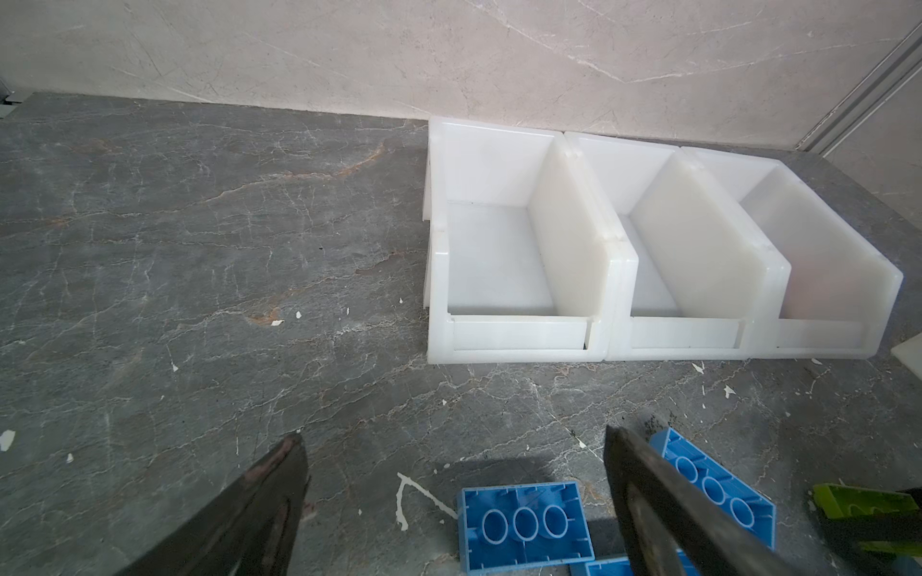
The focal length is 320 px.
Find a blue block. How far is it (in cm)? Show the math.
Position in the image: (523, 526)
Edge pixels: (458, 532), (585, 518)
Size in the image = √((585 − 458)² + (532 − 518)²) = 128 px
Actual size ≈ 6.7 cm
Distance from the camera = focal length × actual size / size in the image = 320 × 6.7 / 128 = 16.8 cm
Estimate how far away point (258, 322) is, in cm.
22.3
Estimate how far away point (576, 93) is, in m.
0.461
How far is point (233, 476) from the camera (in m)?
0.172
